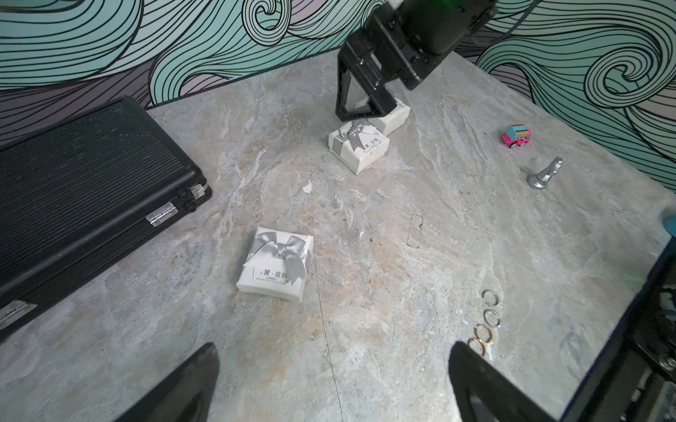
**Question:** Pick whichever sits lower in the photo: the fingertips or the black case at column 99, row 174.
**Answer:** the fingertips

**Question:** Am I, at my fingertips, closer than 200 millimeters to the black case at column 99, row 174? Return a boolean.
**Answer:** false

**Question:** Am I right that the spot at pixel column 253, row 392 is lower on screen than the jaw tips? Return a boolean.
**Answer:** true

